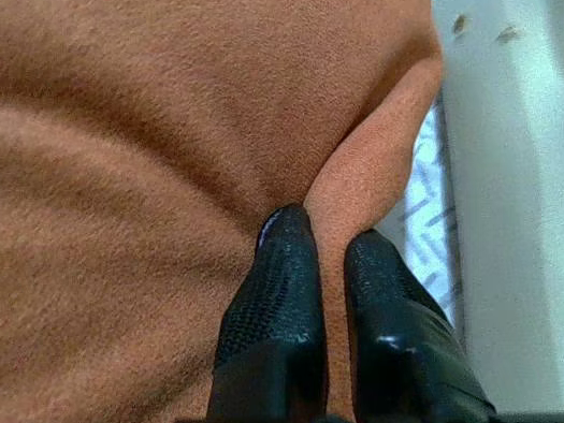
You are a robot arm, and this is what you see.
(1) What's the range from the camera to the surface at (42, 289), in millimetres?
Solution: 67mm.
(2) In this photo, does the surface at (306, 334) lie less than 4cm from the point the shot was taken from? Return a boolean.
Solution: False
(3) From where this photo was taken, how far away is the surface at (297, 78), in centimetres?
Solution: 9.7cm.
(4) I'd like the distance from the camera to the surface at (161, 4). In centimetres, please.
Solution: 7.8cm.
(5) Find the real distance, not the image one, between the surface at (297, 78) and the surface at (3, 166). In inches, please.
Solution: 2.3in.
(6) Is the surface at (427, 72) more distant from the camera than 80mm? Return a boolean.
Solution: True
